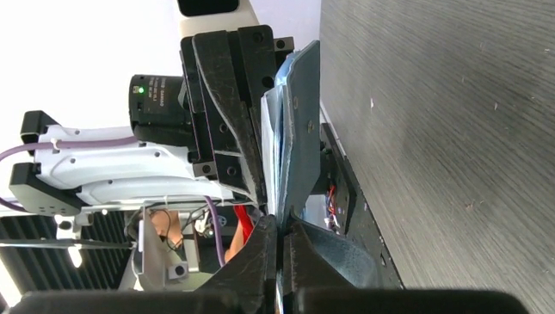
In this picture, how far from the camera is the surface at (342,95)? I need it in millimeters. 499 mm.
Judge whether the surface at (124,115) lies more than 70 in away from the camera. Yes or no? No.
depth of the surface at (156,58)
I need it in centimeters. 71.7 cm.
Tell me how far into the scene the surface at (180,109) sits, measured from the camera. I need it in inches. 12.8 in.
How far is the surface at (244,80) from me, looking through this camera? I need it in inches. 9.3 in.
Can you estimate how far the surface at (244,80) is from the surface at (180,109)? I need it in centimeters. 10.8 cm.
